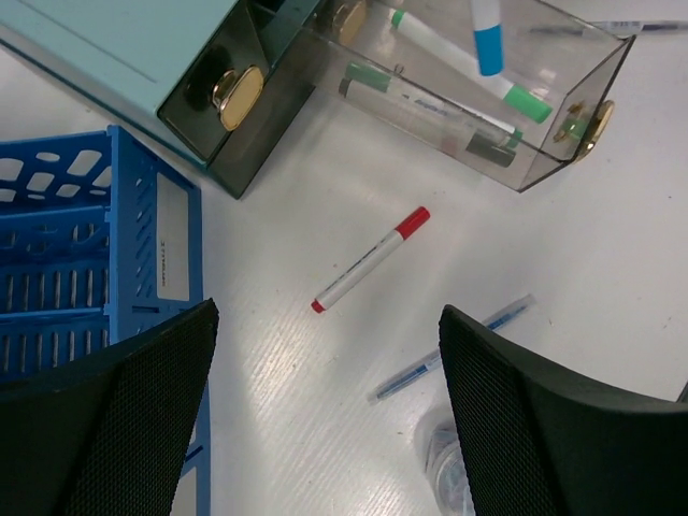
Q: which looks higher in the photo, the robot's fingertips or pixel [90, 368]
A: the robot's fingertips
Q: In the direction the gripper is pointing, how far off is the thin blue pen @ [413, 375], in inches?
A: about 2.4 inches
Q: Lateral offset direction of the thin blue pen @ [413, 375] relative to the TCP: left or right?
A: right
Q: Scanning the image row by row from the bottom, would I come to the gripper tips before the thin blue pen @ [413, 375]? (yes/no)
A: no
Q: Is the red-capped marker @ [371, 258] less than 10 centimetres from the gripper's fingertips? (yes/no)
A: no
